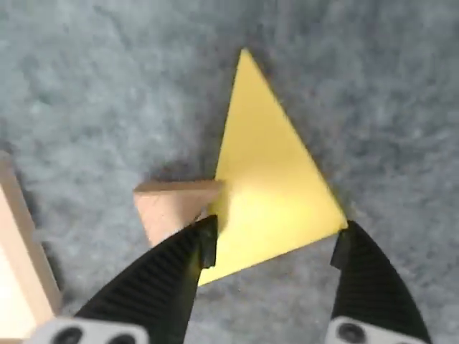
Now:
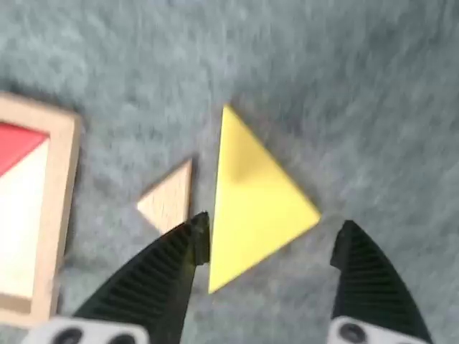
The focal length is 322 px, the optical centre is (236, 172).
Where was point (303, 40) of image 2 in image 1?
out of view
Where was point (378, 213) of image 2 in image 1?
[420, 148]
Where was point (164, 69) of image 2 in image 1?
[49, 44]
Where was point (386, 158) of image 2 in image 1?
[413, 64]
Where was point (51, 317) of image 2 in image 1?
out of view
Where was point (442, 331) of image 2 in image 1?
out of view
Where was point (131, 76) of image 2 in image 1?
[16, 70]
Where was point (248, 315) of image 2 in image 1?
[284, 309]
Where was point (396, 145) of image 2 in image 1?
[422, 39]
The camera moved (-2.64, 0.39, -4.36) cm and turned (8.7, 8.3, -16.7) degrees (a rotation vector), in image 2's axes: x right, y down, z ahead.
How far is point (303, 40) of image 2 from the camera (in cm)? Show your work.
Same point in image 1: out of view, so can't triangulate
Depth ≈ 13.0 cm
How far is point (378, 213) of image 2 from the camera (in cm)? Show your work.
Same point in image 1: (420, 148)
Lens distortion: small
Corrected for the turn = (420, 148) rotated by (-8.7, -8.3, 16.7) degrees = (357, 241)
Disparity in y = 241 − 213 = 28 px
Pixels from centre = 241 − 172 = 69 px
Depth = (focal length × move down − pixels from centre × move ahead) / disparity = (322 × 0.39 − 69 × (-4.36)) / 28 = (125.58 − (-300.84)) / 28 = 426.42 / 28 = 15.2 cm
